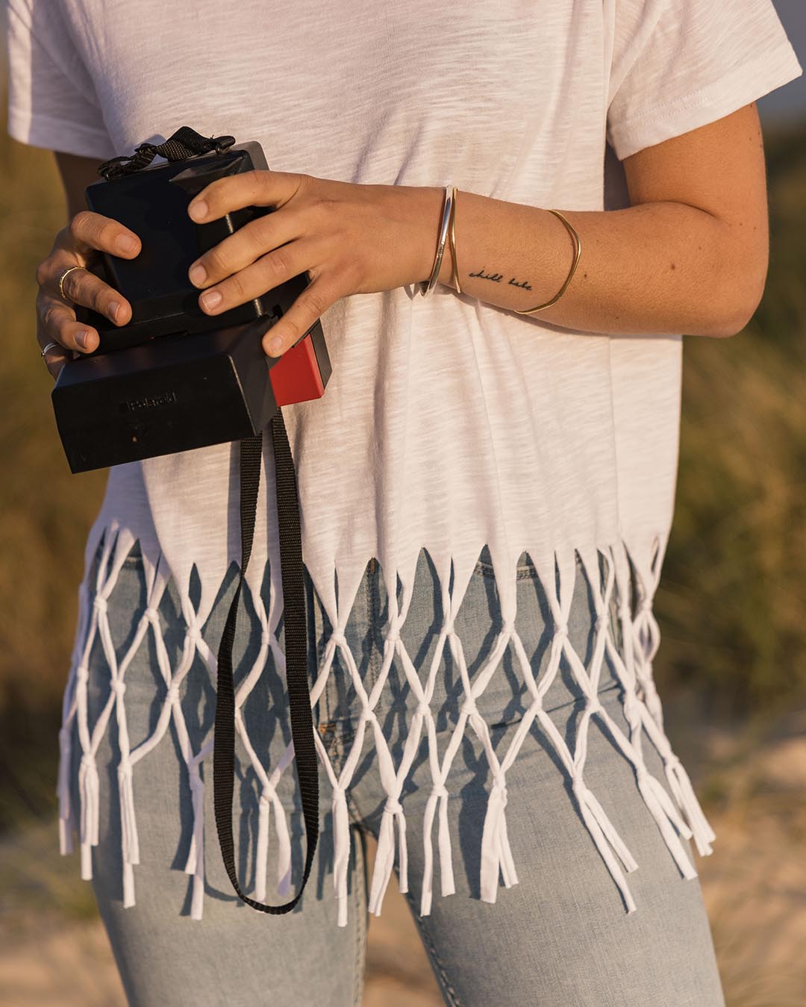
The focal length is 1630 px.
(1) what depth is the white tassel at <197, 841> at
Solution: ~0.989m.
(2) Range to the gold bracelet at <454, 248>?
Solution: ~0.908m.
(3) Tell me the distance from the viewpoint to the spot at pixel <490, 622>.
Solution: ~0.957m.
